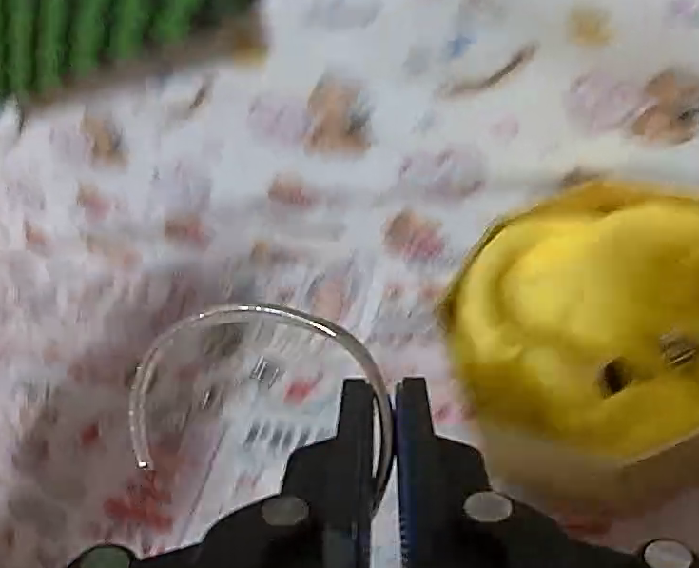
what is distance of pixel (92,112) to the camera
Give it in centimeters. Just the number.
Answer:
26.4
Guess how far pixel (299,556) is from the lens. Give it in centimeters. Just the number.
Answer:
7.6
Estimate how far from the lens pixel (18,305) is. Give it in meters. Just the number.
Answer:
0.385
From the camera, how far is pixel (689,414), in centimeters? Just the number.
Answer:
14.7
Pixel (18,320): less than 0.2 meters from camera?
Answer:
no
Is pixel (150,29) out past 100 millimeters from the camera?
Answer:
yes
